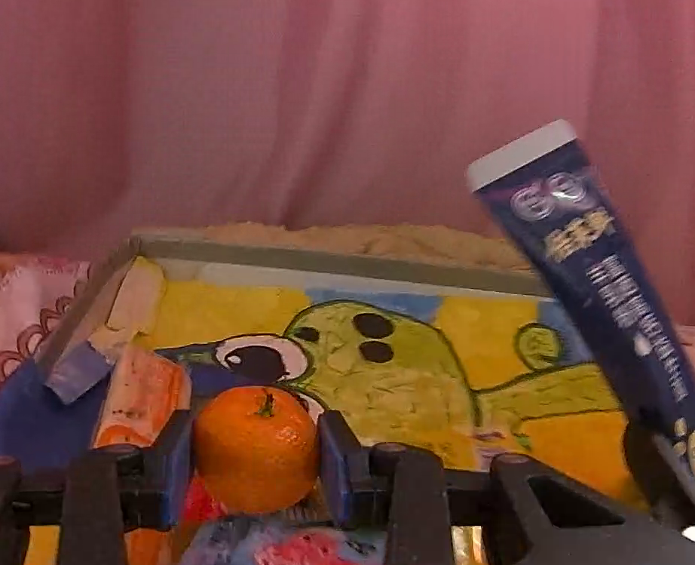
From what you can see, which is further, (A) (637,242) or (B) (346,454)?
(A) (637,242)

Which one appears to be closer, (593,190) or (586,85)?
(593,190)

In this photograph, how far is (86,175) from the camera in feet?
1.38

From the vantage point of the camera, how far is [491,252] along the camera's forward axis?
18.99 inches

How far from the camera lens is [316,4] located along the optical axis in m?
0.39

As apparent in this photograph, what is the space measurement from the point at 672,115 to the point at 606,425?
0.31 meters

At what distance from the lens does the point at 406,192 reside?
1.551 feet

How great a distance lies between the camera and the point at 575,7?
36.7 cm

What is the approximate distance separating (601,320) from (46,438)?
0.22m

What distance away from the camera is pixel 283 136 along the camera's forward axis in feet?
1.46

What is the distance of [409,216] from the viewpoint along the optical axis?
484mm

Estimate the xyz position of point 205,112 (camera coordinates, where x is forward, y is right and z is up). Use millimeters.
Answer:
(432, -113, 140)

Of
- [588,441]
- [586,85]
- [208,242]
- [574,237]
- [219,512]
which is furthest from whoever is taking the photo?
[586,85]

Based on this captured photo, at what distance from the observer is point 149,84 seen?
1.360 feet

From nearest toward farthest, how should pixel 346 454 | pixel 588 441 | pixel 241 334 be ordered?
pixel 346 454 → pixel 588 441 → pixel 241 334

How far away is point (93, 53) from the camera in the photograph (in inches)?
14.51

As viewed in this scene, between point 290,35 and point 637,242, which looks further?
point 637,242

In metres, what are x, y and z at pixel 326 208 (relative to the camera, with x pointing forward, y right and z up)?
(0.480, -0.017, 0.064)

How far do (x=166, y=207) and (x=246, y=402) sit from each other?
14.66 inches

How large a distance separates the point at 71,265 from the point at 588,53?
42.0cm

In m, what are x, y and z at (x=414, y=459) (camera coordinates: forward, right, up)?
(0.100, 0.013, -0.033)

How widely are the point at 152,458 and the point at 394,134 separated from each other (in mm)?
380

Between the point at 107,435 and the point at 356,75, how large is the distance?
32.8cm
